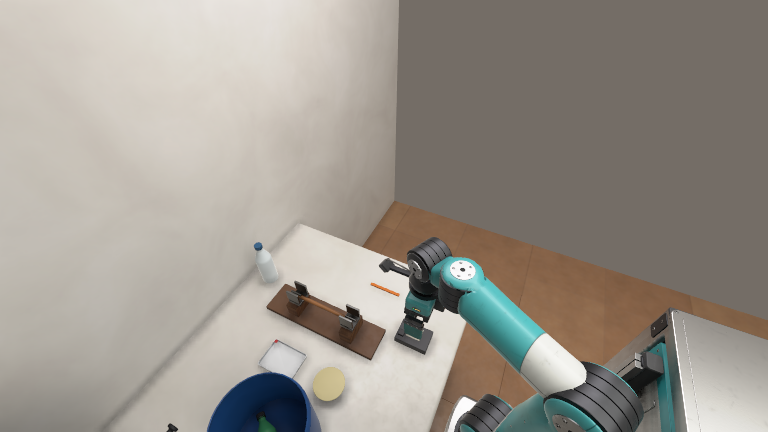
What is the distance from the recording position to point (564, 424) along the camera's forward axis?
1.421 ft

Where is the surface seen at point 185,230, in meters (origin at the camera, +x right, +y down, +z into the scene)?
(-0.686, 0.050, 1.156)

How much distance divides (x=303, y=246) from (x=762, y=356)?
1.524m

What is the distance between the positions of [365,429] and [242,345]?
57.0 cm

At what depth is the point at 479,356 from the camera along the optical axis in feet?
6.970

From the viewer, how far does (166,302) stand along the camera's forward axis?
1176mm

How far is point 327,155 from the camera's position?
6.056 feet

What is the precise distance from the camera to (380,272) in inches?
61.27

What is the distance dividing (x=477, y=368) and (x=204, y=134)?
1.945m

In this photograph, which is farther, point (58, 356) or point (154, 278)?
point (154, 278)

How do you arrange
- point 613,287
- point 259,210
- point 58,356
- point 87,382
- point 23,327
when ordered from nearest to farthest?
1. point 23,327
2. point 58,356
3. point 87,382
4. point 259,210
5. point 613,287

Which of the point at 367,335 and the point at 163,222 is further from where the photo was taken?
the point at 367,335

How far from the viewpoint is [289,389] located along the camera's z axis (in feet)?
3.610

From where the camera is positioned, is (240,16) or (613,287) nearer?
(240,16)

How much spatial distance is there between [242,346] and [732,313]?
316.0 centimetres

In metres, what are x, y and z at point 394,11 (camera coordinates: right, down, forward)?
(0.064, -1.244, 2.033)

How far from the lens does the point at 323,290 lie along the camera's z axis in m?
1.488

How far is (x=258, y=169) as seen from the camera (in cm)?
138.8

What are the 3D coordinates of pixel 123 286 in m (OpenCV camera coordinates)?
(-0.792, 0.214, 1.016)

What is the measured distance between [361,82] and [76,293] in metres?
1.589

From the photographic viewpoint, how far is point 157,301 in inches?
44.94

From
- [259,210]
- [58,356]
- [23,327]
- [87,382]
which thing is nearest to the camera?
[23,327]

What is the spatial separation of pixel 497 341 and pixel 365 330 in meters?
0.913
